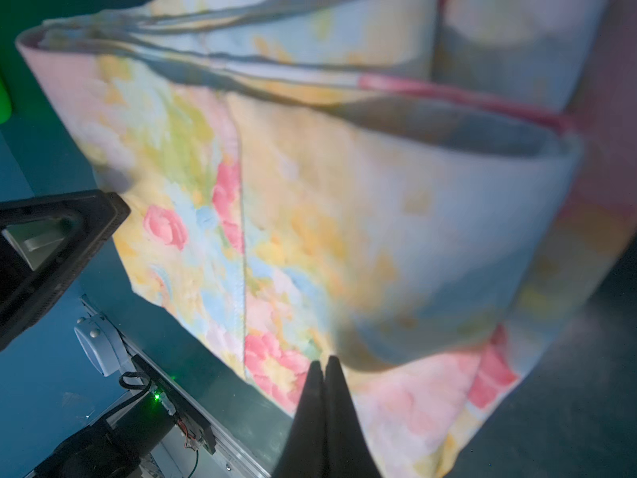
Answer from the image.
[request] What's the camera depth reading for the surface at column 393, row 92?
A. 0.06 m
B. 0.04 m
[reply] A.
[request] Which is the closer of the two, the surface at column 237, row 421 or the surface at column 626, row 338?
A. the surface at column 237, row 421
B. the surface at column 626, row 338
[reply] B.
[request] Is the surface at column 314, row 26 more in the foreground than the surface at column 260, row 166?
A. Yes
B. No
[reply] A.
